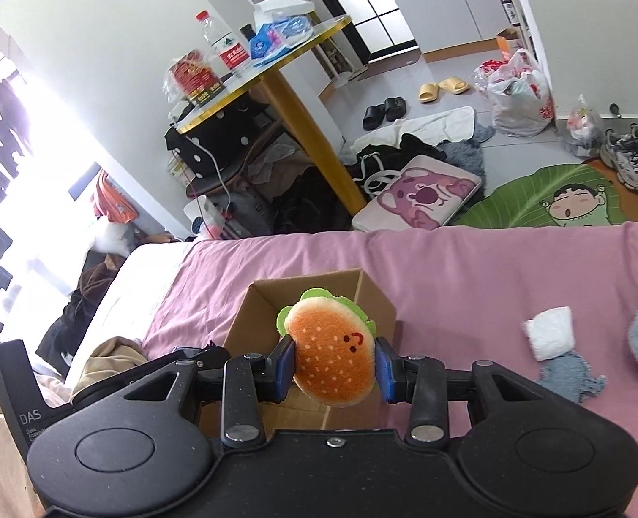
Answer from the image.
(1) I want to know how far the point at 114,198 is from the camera. (Unit: centimetres) Round it. Return JSON.
Solution: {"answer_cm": 171}
(2) Can you tell how far the point at 254,261 is from the camera? (Unit: centimetres) Round it. Return JSON.
Solution: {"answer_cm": 56}
(3) Distance of the point at 70,314 from the lens? (Unit: centimetres) Round it. Return JSON.
Solution: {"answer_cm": 164}
(4) Compared with the point at 269,331, is the point at 524,341 closer to the camera? Return JSON.
Solution: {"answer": true}
(5) Note to self: check how much farther the point at 68,242 is from the camera than the point at 211,42. (Unit: centimetres) Round it. Return JSON.
Solution: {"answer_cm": 128}
(6) how far is the point at 70,314 from the point at 68,242 in real life
(Unit: centimetres) Round it. Return JSON.
Solution: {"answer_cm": 63}
